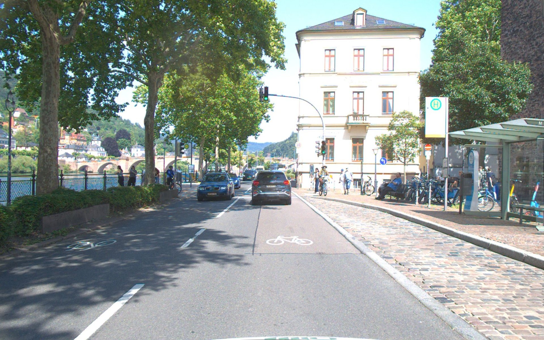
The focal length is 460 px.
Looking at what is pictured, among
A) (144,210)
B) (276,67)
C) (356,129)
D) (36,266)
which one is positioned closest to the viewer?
(36,266)

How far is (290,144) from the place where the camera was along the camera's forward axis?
141 feet

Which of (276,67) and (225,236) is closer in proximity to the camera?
(225,236)

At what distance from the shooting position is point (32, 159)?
41.9 feet

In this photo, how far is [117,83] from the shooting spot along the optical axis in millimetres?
26037

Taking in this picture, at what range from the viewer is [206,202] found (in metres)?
22.5

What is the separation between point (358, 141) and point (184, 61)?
27.7m

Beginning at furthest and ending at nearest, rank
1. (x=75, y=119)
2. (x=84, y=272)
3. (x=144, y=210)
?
(x=75, y=119)
(x=144, y=210)
(x=84, y=272)

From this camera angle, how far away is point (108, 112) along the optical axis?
1059 inches

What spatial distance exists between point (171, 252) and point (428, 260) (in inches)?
181

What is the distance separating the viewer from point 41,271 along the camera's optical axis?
7390mm

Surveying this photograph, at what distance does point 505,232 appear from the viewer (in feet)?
32.2

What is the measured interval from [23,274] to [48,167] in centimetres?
640

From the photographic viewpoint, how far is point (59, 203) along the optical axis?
39.4ft

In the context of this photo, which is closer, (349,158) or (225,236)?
(225,236)

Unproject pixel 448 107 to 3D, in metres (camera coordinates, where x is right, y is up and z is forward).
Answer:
(6.50, 2.14, 17.31)

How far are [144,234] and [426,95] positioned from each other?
12.3 meters

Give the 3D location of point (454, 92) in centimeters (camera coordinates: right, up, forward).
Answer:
(660, 263, 1692)

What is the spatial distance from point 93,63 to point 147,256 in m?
16.6

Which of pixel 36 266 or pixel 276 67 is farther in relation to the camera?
pixel 276 67

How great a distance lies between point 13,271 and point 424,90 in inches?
596

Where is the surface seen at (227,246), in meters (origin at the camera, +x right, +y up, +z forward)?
(-0.98, -1.53, 9.28)

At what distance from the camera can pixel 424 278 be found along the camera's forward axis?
6.28 m
